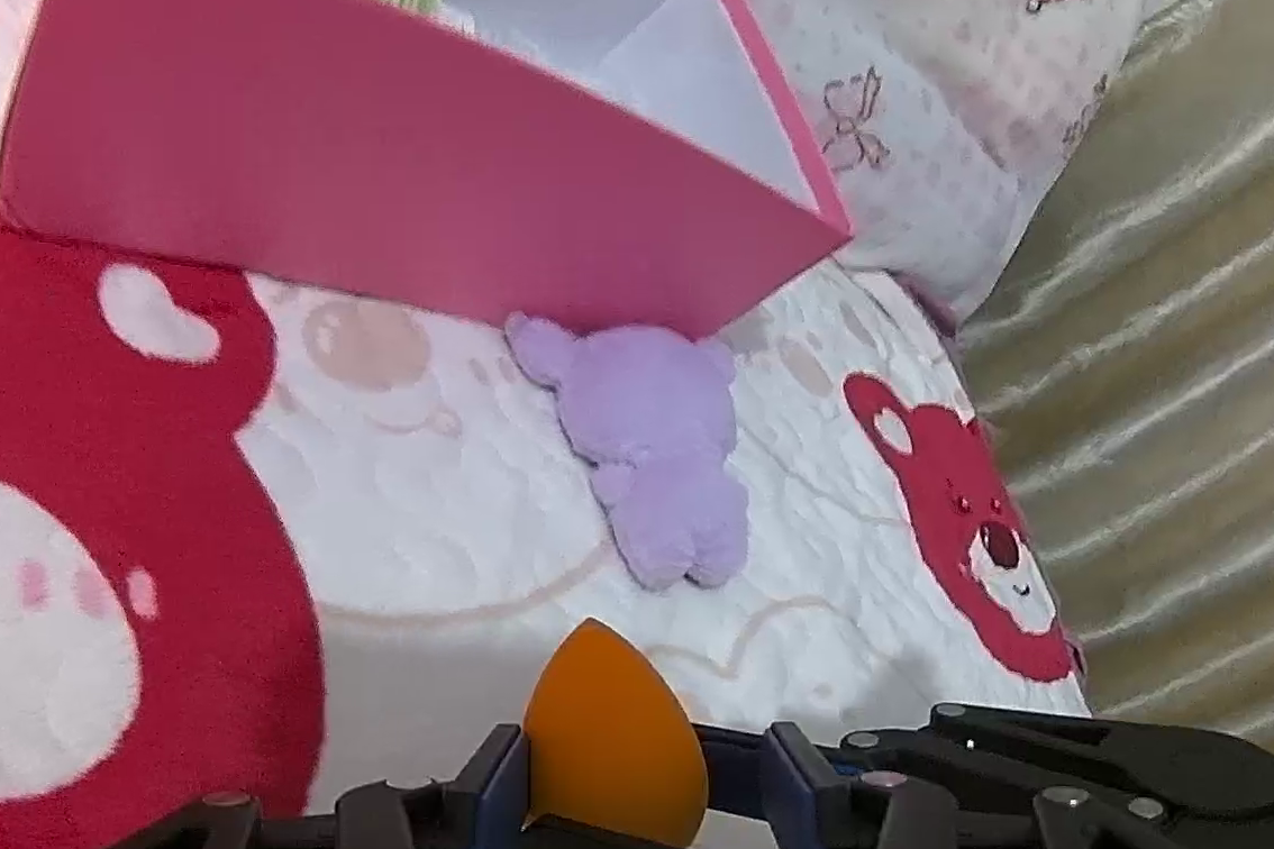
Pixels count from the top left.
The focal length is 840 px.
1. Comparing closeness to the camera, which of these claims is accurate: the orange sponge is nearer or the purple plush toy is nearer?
the orange sponge is nearer
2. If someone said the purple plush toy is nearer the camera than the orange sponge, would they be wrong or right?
wrong
